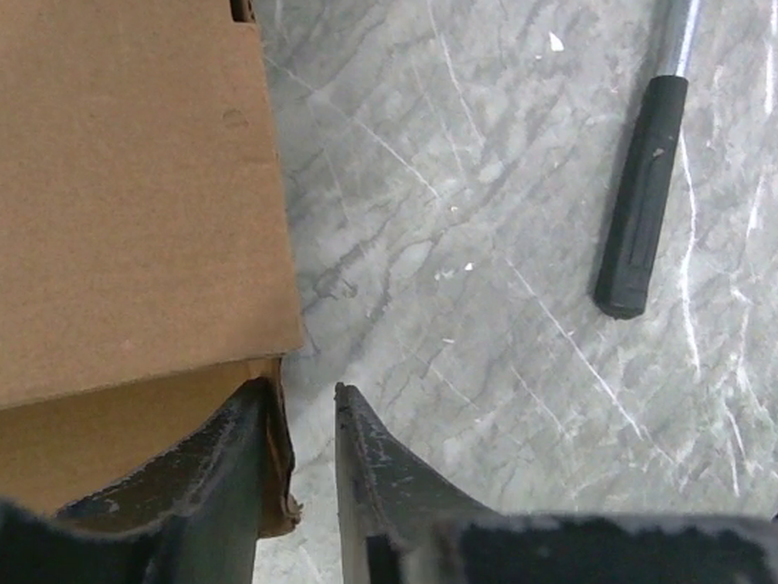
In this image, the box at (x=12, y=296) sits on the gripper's left.
